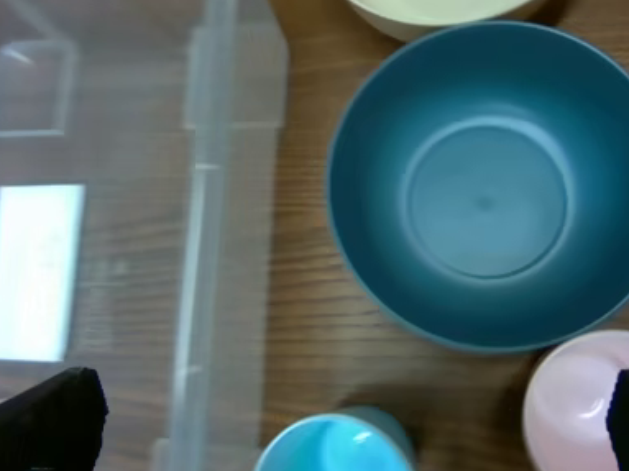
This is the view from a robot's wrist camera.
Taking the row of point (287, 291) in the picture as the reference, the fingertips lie below it.
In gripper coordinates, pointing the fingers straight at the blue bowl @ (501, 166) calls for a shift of 9.2cm right and 4.2cm down.
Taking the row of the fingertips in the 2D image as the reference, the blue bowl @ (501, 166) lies above it.
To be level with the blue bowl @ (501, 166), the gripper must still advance 23.4cm.
